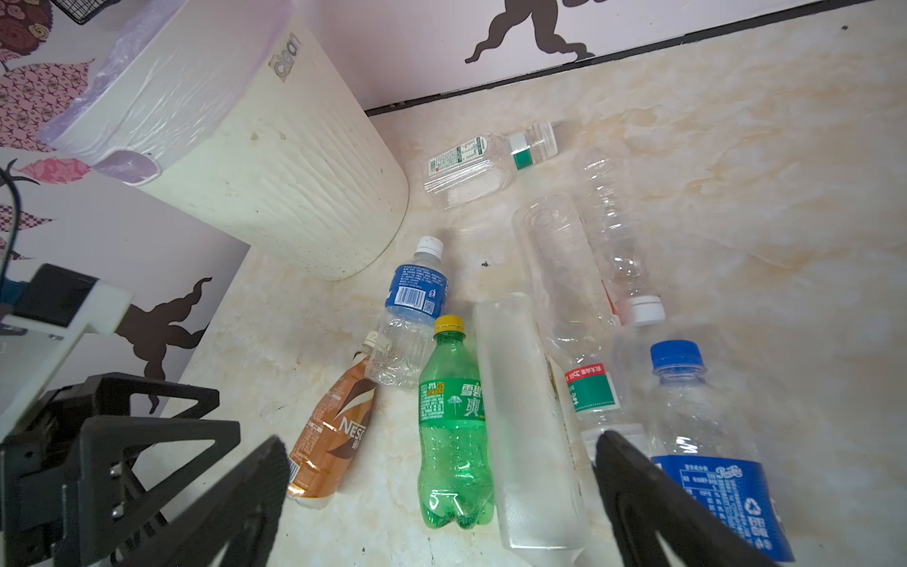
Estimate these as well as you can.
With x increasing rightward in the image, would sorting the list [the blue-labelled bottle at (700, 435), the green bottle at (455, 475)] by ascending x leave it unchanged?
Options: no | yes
no

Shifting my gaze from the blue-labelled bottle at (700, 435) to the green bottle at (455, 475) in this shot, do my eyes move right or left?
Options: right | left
left

